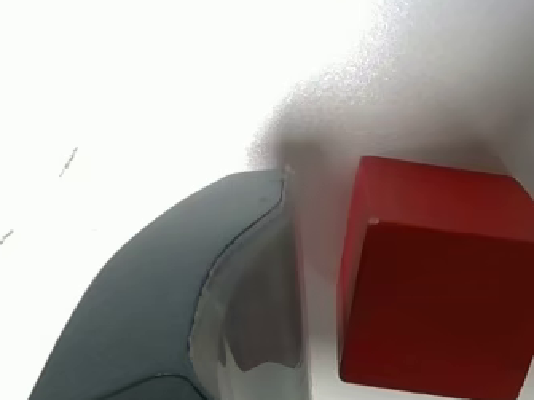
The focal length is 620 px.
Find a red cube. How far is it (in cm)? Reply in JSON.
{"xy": [451, 260], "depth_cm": 12.1}
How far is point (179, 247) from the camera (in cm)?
9.6
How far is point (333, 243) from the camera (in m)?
0.165
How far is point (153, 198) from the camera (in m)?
0.162
